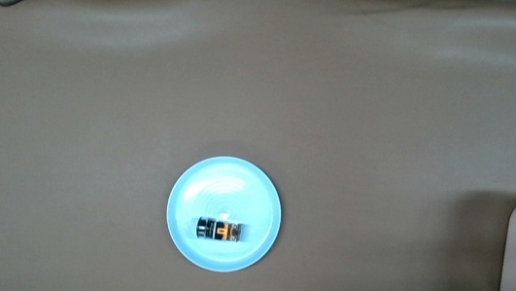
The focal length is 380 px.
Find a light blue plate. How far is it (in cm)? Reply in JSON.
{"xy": [224, 189], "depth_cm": 62.7}
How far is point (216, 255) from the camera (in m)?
0.624
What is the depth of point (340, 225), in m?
0.622
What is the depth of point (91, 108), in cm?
64.1
